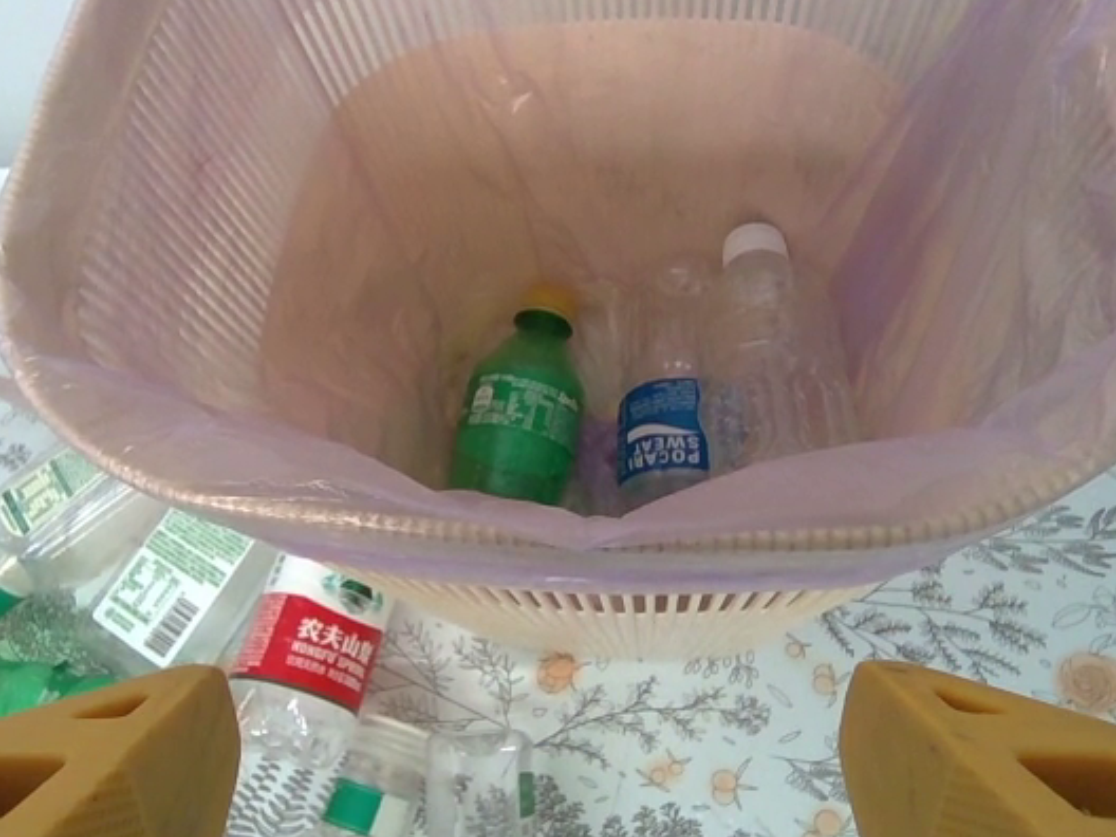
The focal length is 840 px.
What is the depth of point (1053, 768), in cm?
7.1
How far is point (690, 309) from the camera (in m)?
0.41
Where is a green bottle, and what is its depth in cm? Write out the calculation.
Position in the image: (516, 444)
Opposite edges: (469, 382), (582, 401)
Size in pixels = sqrt((582 - 469)^2 + (401 - 382)^2) = 115 px
Physical size ≈ 5.8 cm
Distance = focal length * physical size / size in pixels = 840 * 5.8 / 115 = 42.4 cm
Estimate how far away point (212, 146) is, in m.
0.25
